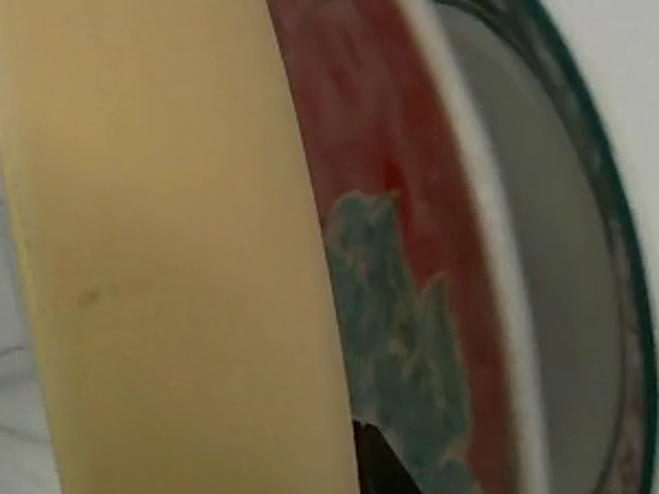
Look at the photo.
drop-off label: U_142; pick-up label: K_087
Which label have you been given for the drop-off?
The drop-off label is U_142.
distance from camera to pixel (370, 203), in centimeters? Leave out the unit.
17.9
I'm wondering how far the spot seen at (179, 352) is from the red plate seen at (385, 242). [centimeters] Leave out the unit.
11.9
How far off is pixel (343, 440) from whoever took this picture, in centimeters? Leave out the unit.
7.2
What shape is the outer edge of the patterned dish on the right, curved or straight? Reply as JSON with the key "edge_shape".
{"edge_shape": "curved"}
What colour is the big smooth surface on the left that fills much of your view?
Pale yellow
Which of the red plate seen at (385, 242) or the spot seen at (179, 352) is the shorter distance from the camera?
spot seen at (179, 352)
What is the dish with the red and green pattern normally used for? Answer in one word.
Serving
